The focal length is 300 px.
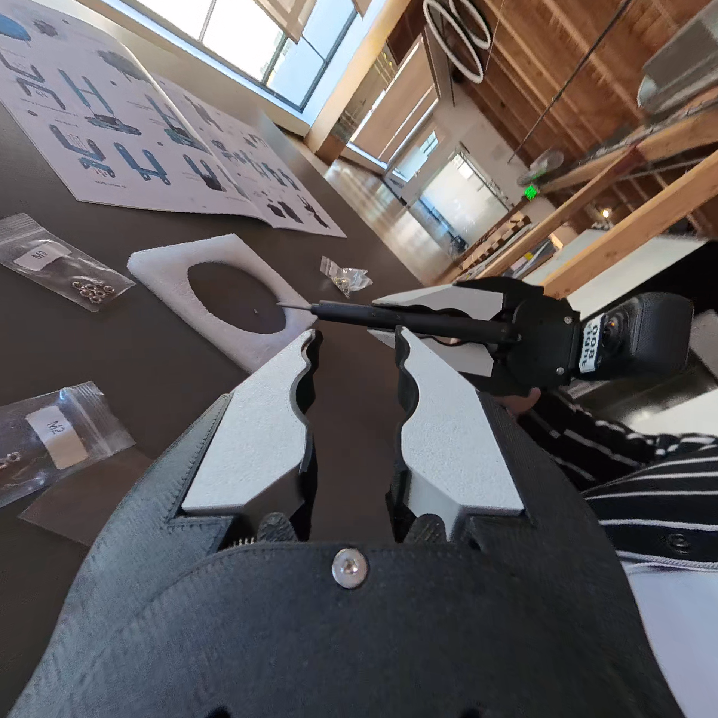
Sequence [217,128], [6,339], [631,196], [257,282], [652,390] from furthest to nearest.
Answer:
1. [631,196]
2. [652,390]
3. [217,128]
4. [257,282]
5. [6,339]

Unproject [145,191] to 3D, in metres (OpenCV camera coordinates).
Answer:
(-0.187, -0.146, 0.263)

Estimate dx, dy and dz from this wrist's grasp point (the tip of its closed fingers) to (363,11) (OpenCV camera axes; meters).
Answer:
(0.071, -5.201, 4.372)

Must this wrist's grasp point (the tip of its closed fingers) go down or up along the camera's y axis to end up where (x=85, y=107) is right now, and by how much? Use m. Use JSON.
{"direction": "up", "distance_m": 0.213}

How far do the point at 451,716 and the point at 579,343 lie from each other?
0.261 meters

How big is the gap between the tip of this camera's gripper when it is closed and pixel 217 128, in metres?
0.502

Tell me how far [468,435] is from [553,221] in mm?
5005

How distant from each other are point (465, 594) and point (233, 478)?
51 mm

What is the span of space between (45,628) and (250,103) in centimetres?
90.0

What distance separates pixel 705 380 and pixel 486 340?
5655 millimetres

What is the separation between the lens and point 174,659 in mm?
41

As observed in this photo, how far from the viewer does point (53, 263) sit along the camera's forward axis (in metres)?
0.174

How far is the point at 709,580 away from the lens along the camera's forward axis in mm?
175

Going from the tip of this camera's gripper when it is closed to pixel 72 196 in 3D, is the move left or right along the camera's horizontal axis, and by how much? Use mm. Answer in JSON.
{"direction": "left", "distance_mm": 201}

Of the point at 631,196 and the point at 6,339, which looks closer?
the point at 6,339

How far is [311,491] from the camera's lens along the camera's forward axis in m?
0.195

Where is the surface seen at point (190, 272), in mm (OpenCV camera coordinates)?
(-136, -70, 243)

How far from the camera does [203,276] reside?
0.250m

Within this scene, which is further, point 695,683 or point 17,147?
point 17,147

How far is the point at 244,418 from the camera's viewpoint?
8.5cm

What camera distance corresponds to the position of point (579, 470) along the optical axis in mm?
333

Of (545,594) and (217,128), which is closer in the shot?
(545,594)

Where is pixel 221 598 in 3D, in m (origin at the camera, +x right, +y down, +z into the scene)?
(-0.021, 0.037, 0.047)

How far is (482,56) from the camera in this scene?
166.57 inches

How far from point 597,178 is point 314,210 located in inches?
187.49

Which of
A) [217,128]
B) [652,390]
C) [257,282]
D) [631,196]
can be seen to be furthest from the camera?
[631,196]

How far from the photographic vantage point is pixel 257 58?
4.084m
